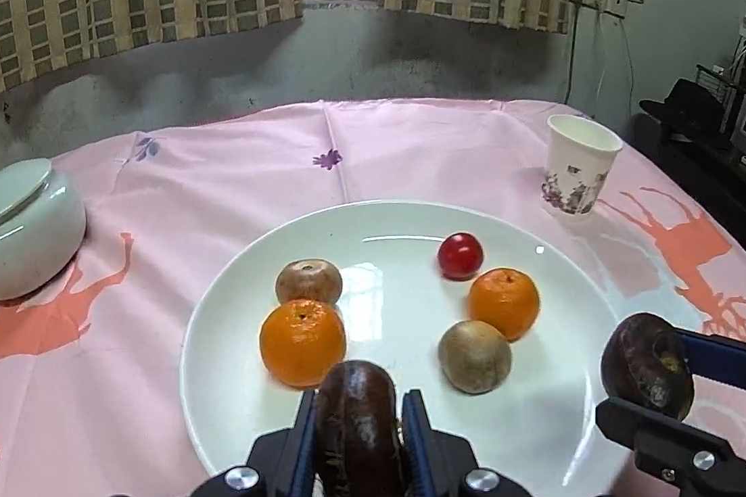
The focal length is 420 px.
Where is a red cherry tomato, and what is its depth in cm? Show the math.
Pixel: (460, 256)
Edges: (460, 232), (460, 281)
Size in the image = 281 − 232 = 49 px
Real size ≈ 3.4 cm
Depth = focal length × real size ÷ size in the image = 420 × 3.4 ÷ 49 = 29.1 cm
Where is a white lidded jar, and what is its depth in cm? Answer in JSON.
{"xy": [20, 228], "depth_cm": 24.5}
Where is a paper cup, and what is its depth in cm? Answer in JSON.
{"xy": [580, 163], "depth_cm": 30.2}
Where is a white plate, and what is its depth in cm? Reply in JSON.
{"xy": [408, 224], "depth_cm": 30.3}
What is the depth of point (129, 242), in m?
0.310
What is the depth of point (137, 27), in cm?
60.8
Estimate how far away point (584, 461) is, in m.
0.177
